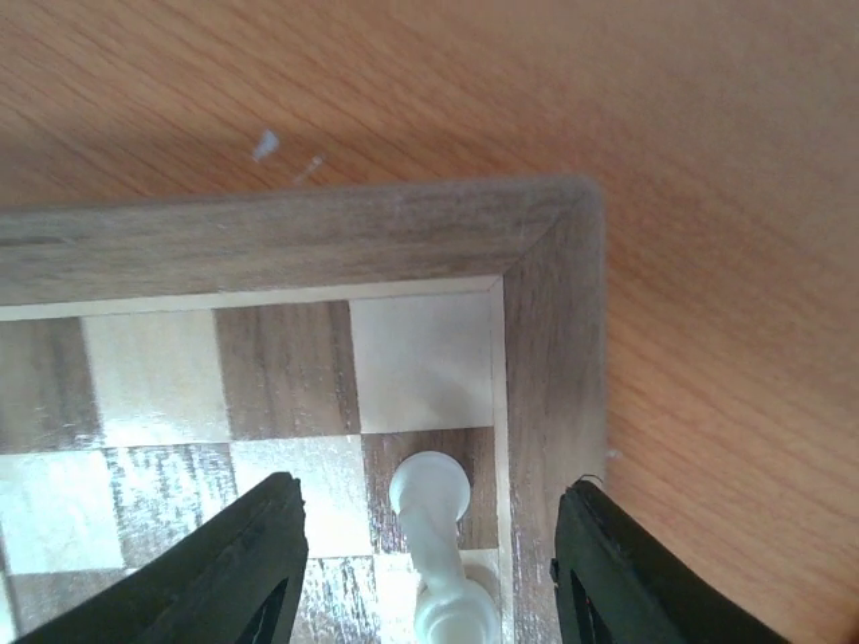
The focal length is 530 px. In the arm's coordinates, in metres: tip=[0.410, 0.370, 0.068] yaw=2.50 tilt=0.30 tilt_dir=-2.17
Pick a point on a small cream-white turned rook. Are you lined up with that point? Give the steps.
Small cream-white turned rook: pixel (431, 490)
Where the gripper would land: (437, 468)
Offset right in the picture ≈ -0.001 m
Offset up in the picture ≈ -0.003 m
Picture right, in the arm's axes = (cos(yaw), sin(yaw)) = (cos(2.50), sin(2.50)) = (-0.801, 0.598)
Picture up, in the arm's axes = (-sin(yaw), cos(yaw)) = (-0.598, -0.801)
Move = offset right * picture right + offset up * picture up = -0.001 * (-0.801, 0.598) + (-0.003) * (-0.598, -0.801) = (0.003, 0.002) m
Target = tip + move = (0.410, 0.370) + (0.003, 0.002) = (0.413, 0.372) m
Length of the move = sqrt(0.003^2 + 0.002^2) = 0.004 m
Lined up (within 0.02 m)? 0.004 < 0.02, so yes
